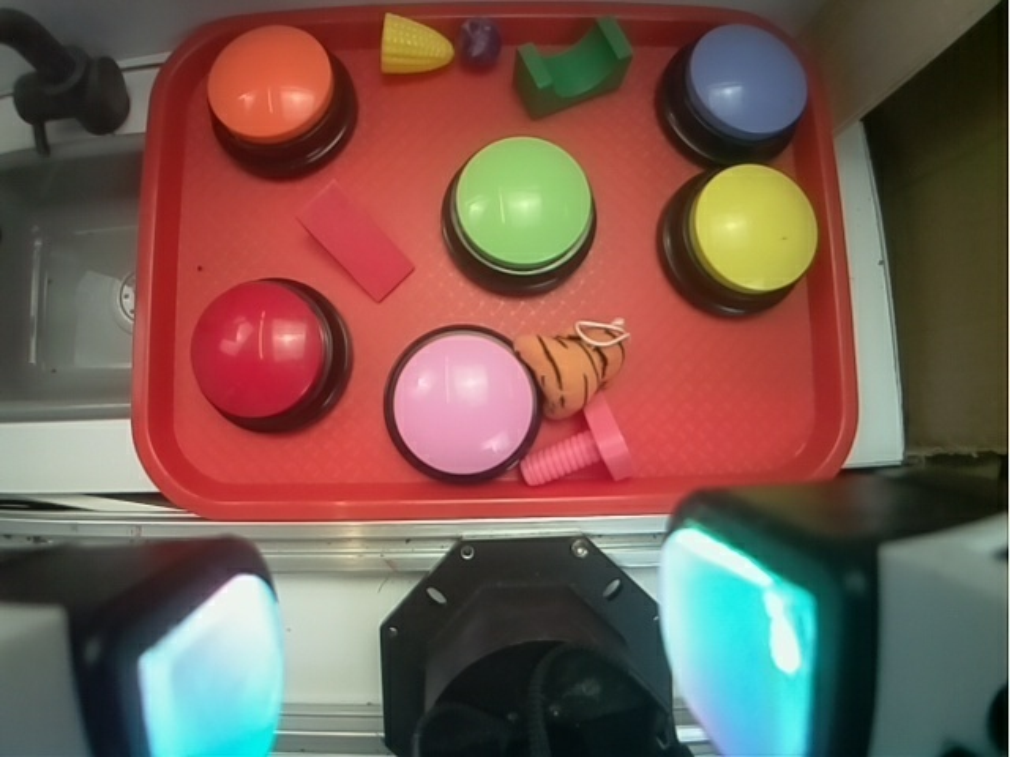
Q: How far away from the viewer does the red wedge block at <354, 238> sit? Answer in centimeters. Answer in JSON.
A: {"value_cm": 28.5}
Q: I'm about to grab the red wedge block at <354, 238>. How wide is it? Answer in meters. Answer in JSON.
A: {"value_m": 0.031}
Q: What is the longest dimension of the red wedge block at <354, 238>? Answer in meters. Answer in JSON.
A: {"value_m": 0.064}
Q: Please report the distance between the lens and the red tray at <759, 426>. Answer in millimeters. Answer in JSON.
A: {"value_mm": 291}
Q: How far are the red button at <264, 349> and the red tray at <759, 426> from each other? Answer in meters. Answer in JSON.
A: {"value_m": 0.273}
